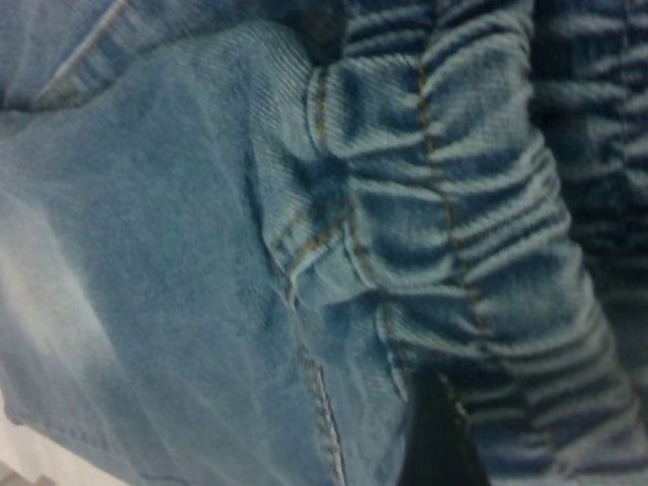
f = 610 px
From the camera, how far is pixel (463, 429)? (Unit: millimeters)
Roughly 99 mm.

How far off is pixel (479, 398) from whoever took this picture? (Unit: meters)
Approximately 0.113 m.

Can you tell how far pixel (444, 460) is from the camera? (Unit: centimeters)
Its depth is about 9.2 cm.

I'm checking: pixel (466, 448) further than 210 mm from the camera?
no

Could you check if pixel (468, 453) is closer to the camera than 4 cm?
no

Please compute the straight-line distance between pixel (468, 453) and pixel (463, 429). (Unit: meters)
About 0.007 m apart.

